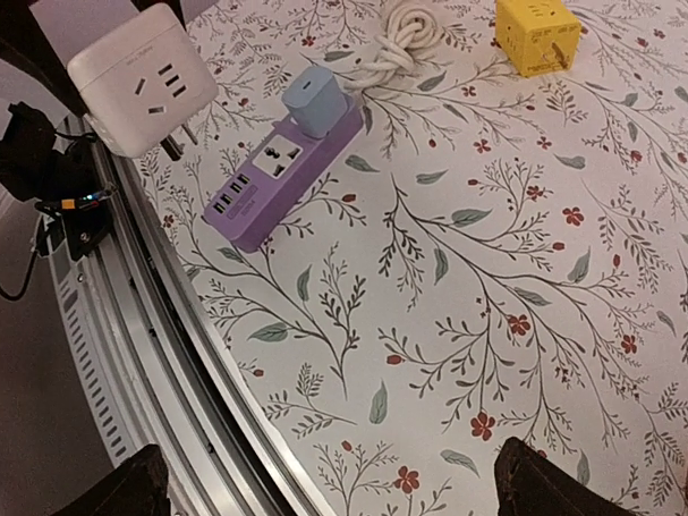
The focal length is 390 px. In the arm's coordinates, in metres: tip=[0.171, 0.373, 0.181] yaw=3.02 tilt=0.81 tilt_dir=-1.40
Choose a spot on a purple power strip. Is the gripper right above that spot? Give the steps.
Purple power strip: at (288, 161)
Going straight down, the gripper lands at: (405, 424)
Gap right in the picture: about -0.072 m
Gap up in the picture: about 0.203 m
Picture right, in the arm's axes = (cos(yaw), sin(yaw)) = (cos(3.02), sin(3.02)) = (-0.993, 0.121)
Picture up, in the arm's axes = (-sin(yaw), cos(yaw)) = (-0.121, -0.993)
Move = gap right * picture right + gap up * picture up = -0.072 * (-0.993, 0.121) + 0.203 * (-0.121, -0.993) = (0.047, -0.210) m
New position = tip + move = (0.171, 0.373) + (0.047, -0.210) = (0.218, 0.163) m
Length of the move = sqrt(0.047^2 + (-0.210)^2) = 0.215 m
Lined up (within 0.02 m)? 0.215 >= 0.02, so no
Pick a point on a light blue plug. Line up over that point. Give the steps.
Light blue plug: at (314, 99)
Going straight down, the gripper lands at: (405, 424)
Gap right in the picture: about -0.037 m
Gap up in the picture: about 0.225 m
Picture right, in the arm's axes = (cos(yaw), sin(yaw)) = (cos(3.02), sin(3.02)) = (-0.993, 0.121)
Picture up, in the arm's axes = (-sin(yaw), cos(yaw)) = (-0.121, -0.993)
Move = gap right * picture right + gap up * picture up = -0.037 * (-0.993, 0.121) + 0.225 * (-0.121, -0.993) = (0.010, -0.228) m
New position = tip + move = (0.171, 0.373) + (0.010, -0.228) = (0.181, 0.145) m
Length of the move = sqrt(0.010^2 + (-0.228)^2) = 0.228 m
Lined up to begin with (within 0.02 m)? 0.228 >= 0.02, so no
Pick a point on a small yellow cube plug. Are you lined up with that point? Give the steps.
Small yellow cube plug: at (537, 31)
Going straight down, the gripper lands at: (405, 424)
Gap right in the picture: about 0.153 m
Gap up in the picture: about 0.283 m
Picture right, in the arm's axes = (cos(yaw), sin(yaw)) = (cos(3.02), sin(3.02)) = (-0.993, 0.121)
Picture up, in the arm's axes = (-sin(yaw), cos(yaw)) = (-0.121, -0.993)
Move = gap right * picture right + gap up * picture up = 0.153 * (-0.993, 0.121) + 0.283 * (-0.121, -0.993) = (-0.186, -0.263) m
New position = tip + move = (0.171, 0.373) + (-0.186, -0.263) = (-0.015, 0.110) m
Length of the move = sqrt((-0.186)^2 + (-0.263)^2) = 0.322 m
Lined up (within 0.02 m)? 0.322 >= 0.02, so no
